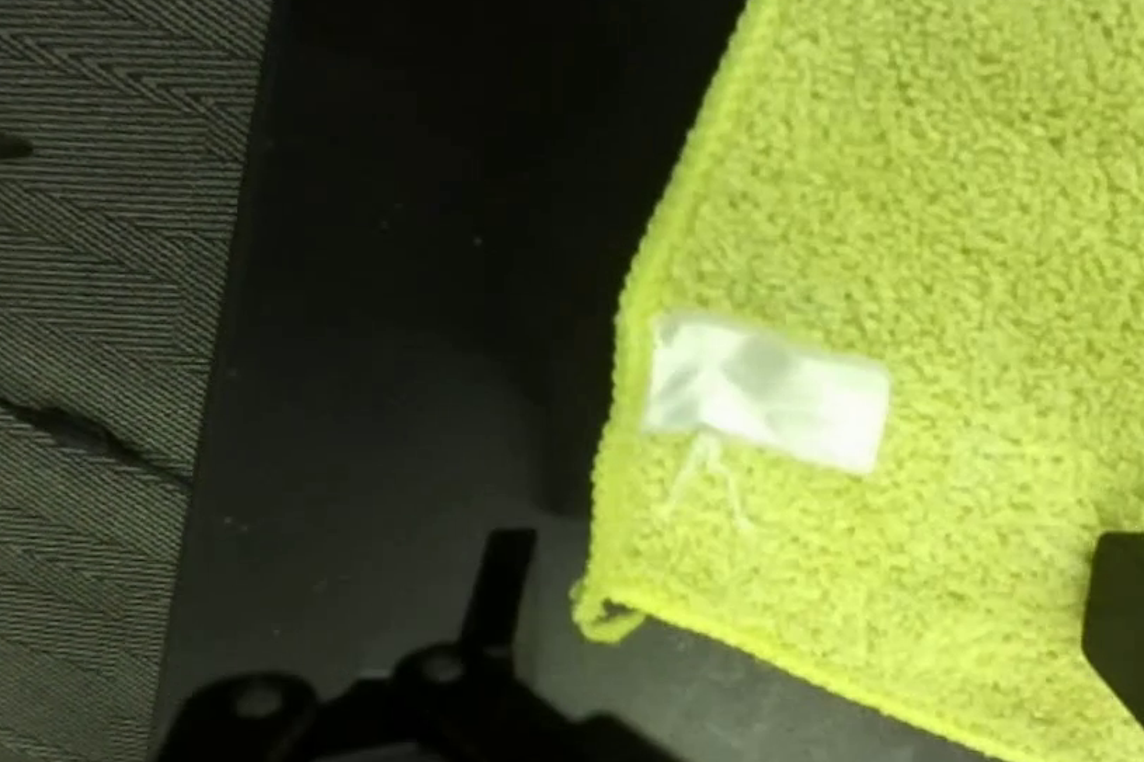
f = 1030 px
Operator: What is the true length of the white tag, not its size in pixels? (Unit: millimetres) Just the number.
Robot: 38
Operator: From this photo, how wide is the white tag? (Unit: millimetres) Just the number.
Robot: 19
Operator: camera to the towel distance pls
(Unit: millimetres) Just the number.
Robot: 153
